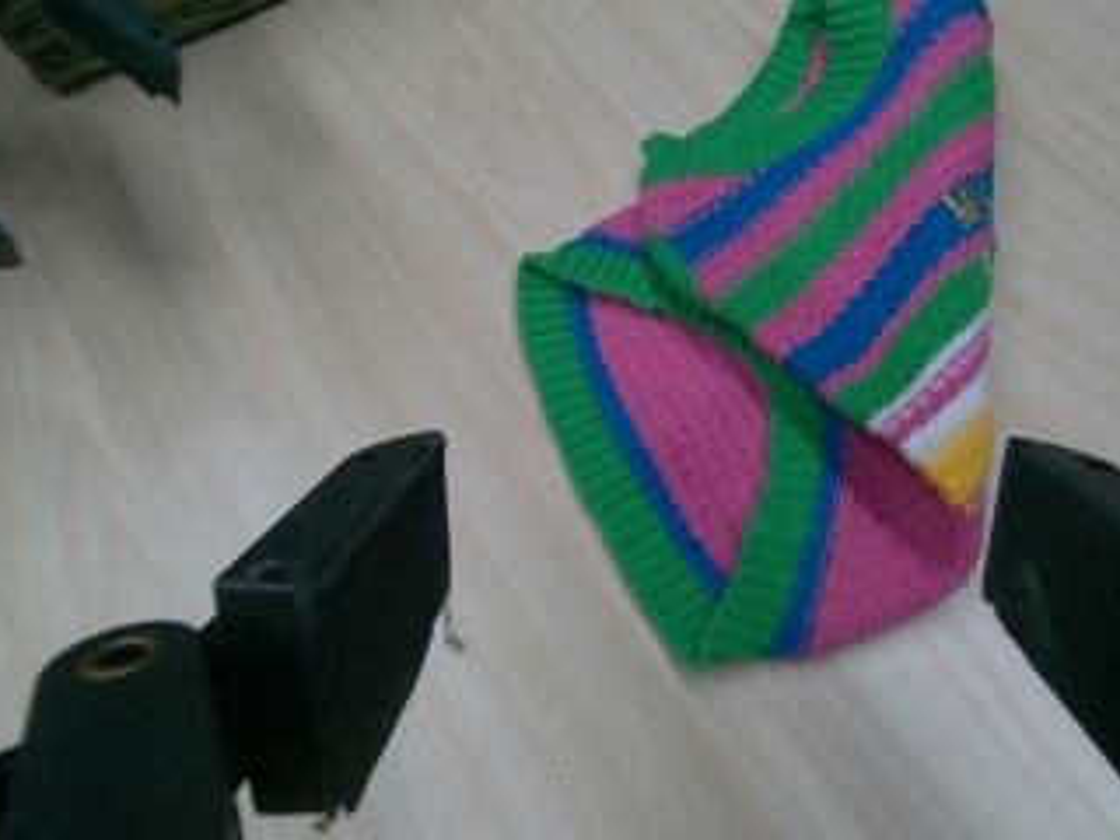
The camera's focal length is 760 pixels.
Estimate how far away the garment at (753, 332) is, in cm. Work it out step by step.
Actual span ≈ 13.9 cm
Opposite edges: (523, 332), (985, 332)
Span in pixels = 985 - 523 = 462 px
Depth = focal length × actual span / span in pixels = 760 × 13.9 / 462 = 22.9 cm
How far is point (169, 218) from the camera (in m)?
0.289
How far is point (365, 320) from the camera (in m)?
0.262
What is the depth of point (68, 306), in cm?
27.4
